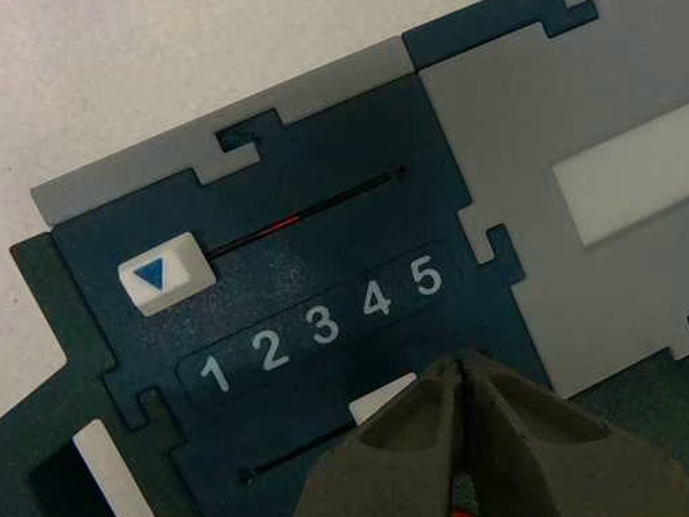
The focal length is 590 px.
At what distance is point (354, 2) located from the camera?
0.773 ft

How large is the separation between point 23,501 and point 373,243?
10.7 cm

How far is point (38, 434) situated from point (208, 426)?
0.040 meters

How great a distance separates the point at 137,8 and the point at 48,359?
136 millimetres

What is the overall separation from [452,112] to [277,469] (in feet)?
0.340

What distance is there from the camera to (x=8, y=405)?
9.36 inches

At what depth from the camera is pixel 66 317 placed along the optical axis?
152mm

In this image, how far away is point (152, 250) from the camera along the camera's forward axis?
14.3 cm

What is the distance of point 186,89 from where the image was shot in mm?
235

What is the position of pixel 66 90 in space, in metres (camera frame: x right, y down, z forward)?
(-0.101, -0.062, 0.233)

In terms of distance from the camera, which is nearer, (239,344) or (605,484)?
(605,484)

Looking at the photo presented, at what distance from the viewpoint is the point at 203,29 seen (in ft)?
0.767

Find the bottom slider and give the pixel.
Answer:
(374,400)

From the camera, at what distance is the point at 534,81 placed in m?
0.154

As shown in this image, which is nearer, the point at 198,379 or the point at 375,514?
the point at 375,514

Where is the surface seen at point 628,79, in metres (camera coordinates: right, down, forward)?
(0.078, -0.050, 0.155)

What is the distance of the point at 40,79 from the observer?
0.763ft

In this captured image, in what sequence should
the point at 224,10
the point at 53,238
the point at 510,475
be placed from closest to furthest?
the point at 510,475, the point at 53,238, the point at 224,10
